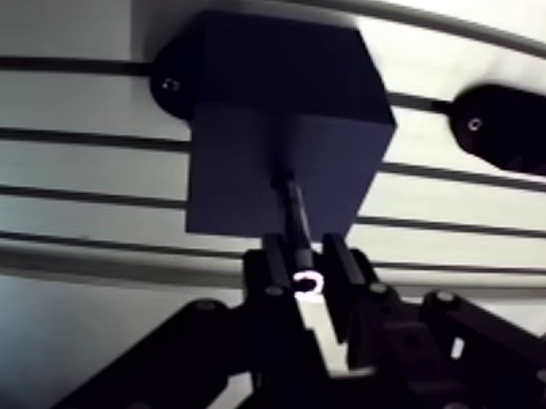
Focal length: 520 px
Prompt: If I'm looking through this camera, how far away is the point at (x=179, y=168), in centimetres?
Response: Around 29.7cm.

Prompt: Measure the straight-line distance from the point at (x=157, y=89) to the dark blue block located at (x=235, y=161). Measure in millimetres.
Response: Estimated: 70mm.

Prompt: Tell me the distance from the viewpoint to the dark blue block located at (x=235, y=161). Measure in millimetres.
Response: That's 198mm.

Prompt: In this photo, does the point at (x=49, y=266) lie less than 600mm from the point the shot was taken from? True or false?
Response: True.

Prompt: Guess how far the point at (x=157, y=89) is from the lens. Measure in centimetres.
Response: Close to 24.0cm.

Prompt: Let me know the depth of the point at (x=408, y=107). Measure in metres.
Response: 0.276m.

